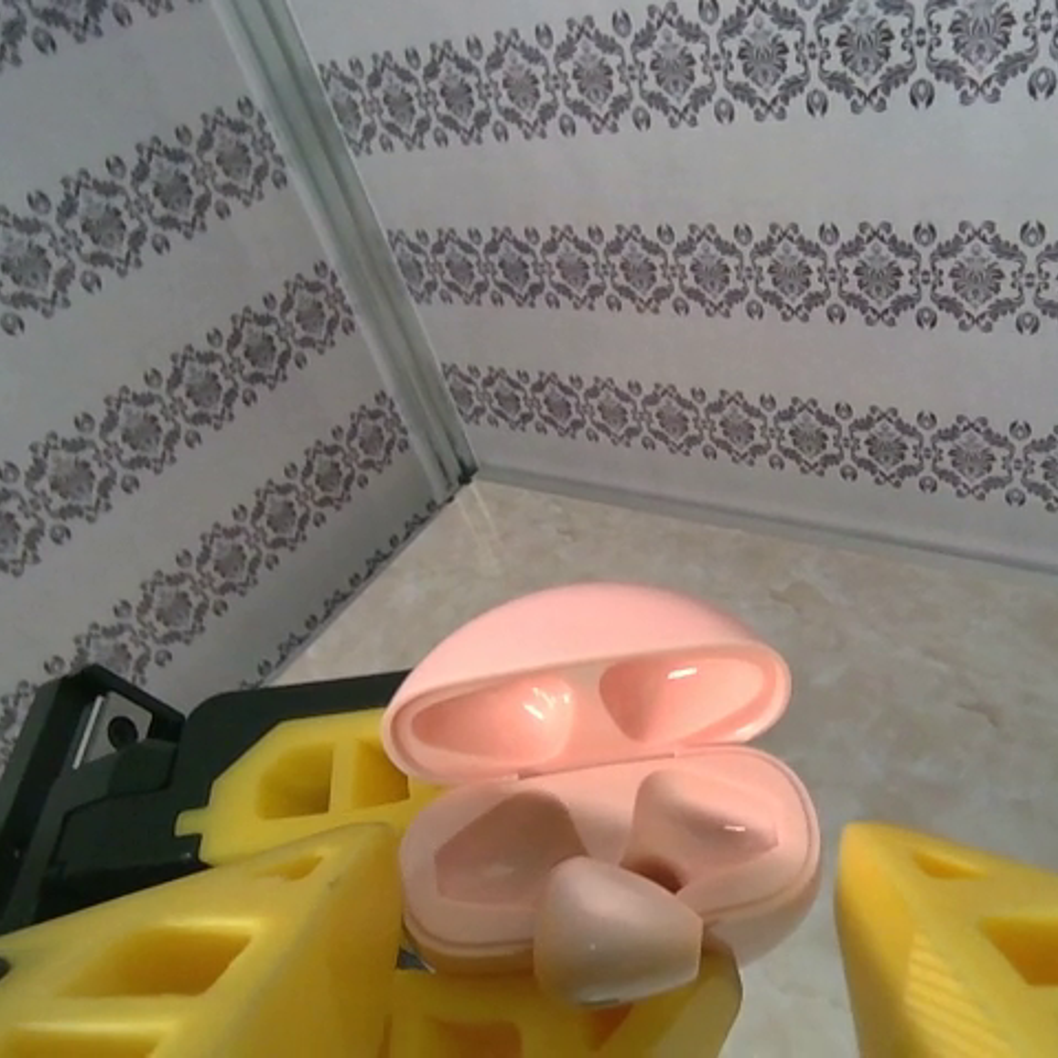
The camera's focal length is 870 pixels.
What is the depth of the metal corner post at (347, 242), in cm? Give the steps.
Physical span: about 5.2 cm
Endpoints: (325, 252), (380, 228)
Span in pixels = sqrt((380 - 325)^2 + (252 - 228)^2) = 60 px
Distance = focal length * physical span / span in pixels = 870 * 5.2 / 60 = 75.4 cm
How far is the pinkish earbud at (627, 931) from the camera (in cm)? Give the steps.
Physical span: about 1.8 cm
Endpoints: (534, 931), (702, 931)
Span in pixels = 702 - 534 = 168 px
Distance = focal length * physical span / span in pixels = 870 * 1.8 / 168 = 9.3 cm
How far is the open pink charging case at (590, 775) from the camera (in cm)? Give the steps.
Physical span: about 4.3 cm
Endpoints: (425, 781), (786, 769)
Span in pixels = sqrt((786 - 425)^2 + (781 - 769)^2) = 361 px
Distance = focal length * physical span / span in pixels = 870 * 4.3 / 361 = 10.4 cm
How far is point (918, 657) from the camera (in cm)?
56.7
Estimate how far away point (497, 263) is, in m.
0.71
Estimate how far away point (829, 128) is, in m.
0.50
